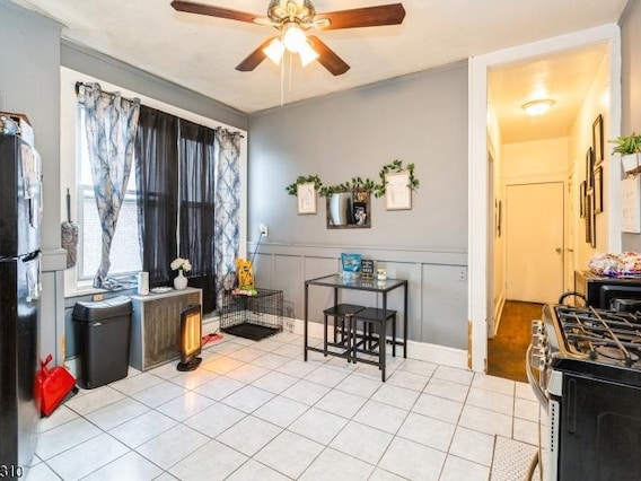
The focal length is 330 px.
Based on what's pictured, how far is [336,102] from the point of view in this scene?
3725 millimetres

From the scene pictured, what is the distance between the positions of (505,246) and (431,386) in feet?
13.7

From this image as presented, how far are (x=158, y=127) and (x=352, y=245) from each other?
2317 millimetres

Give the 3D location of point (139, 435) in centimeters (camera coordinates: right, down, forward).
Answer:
(-111, 119, 206)

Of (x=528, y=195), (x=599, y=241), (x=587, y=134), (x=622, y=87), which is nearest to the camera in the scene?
(x=622, y=87)

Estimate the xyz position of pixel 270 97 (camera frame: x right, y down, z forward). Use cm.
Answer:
(-58, -167, 391)

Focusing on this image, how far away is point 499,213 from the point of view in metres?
5.10

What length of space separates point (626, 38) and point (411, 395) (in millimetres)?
2982

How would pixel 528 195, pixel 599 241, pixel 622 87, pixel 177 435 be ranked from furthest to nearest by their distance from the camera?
pixel 528 195 > pixel 599 241 > pixel 622 87 > pixel 177 435

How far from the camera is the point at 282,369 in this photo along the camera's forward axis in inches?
119

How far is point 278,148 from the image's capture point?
4.21 meters

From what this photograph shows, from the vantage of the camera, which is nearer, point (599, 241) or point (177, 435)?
point (177, 435)

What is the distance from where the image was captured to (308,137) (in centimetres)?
395

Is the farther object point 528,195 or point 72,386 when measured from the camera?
point 528,195

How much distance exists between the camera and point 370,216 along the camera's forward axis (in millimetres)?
3539

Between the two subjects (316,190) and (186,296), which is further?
(316,190)

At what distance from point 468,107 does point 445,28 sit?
72 cm

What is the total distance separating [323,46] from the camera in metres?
2.10

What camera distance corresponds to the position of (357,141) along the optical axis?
142 inches

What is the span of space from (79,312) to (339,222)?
249cm

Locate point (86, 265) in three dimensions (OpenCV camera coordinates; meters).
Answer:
(-2.03, 0.22, 2.92)

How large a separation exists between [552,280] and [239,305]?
205 inches

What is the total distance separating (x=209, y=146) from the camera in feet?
12.8
